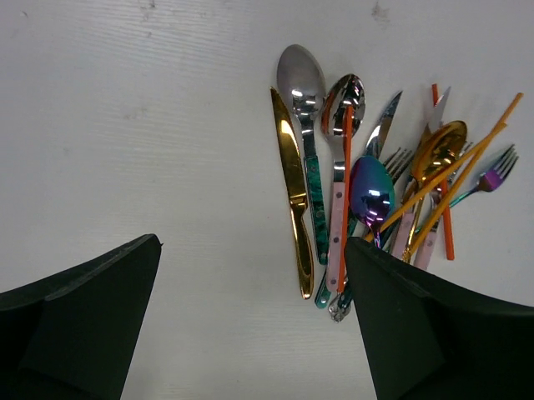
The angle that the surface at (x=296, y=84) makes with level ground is 4°.
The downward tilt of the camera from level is 72°.
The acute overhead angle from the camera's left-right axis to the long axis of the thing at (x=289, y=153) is 81°.
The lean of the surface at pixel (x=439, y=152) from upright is 57°.
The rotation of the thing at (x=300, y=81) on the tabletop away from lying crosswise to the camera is 86°.
